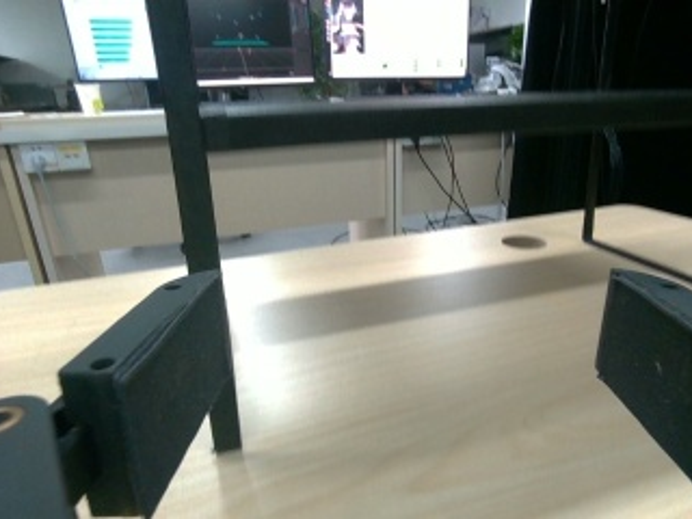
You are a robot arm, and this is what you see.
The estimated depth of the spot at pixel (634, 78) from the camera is 114.8 cm.
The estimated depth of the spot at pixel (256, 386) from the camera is 25.2 cm.
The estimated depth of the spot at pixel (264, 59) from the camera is 167.9 cm.
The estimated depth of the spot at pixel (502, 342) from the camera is 27.8 cm.
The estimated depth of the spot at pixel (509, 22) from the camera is 465.4 cm.
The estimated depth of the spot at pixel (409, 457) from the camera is 19.6 cm.
